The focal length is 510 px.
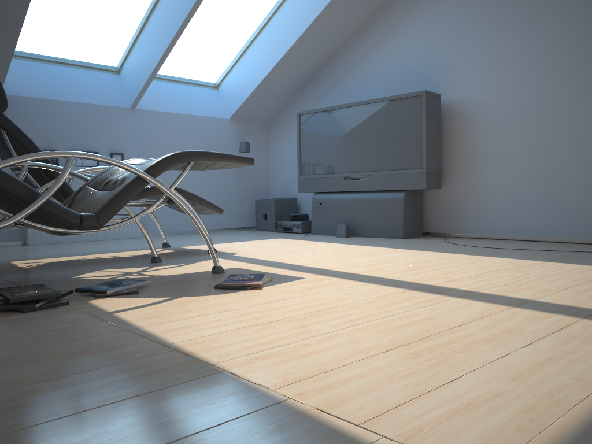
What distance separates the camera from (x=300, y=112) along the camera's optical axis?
6.03 metres

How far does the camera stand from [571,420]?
0.97 m

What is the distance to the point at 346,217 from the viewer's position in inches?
221

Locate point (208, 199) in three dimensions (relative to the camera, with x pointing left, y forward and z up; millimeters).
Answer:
(1139, 6667, 297)

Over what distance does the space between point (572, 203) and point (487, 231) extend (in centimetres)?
81

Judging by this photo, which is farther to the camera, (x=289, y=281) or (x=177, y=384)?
(x=289, y=281)

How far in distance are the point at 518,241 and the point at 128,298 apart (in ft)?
11.9

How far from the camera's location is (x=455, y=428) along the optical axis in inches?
37.3

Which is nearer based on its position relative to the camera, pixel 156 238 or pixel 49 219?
pixel 49 219

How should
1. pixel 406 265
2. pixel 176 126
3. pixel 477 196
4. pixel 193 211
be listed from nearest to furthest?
pixel 406 265 → pixel 193 211 → pixel 477 196 → pixel 176 126

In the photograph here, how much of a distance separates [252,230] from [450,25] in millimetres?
3502

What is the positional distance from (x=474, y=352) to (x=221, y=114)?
589 cm

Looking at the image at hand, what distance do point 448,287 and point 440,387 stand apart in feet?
4.32

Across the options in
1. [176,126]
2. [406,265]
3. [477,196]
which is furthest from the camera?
[176,126]

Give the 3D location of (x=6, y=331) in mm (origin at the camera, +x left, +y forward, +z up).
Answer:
(970, 1719, -367)

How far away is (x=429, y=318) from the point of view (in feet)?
5.92

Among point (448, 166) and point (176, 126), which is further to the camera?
point (176, 126)

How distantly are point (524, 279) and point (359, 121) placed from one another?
10.6ft

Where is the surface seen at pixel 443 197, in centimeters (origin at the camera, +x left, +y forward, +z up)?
(-153, 530, 25)

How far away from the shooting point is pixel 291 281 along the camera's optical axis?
2.66 metres

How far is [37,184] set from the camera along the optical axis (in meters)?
3.28

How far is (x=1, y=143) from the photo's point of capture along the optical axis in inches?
130

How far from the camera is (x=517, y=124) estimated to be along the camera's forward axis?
4.70m
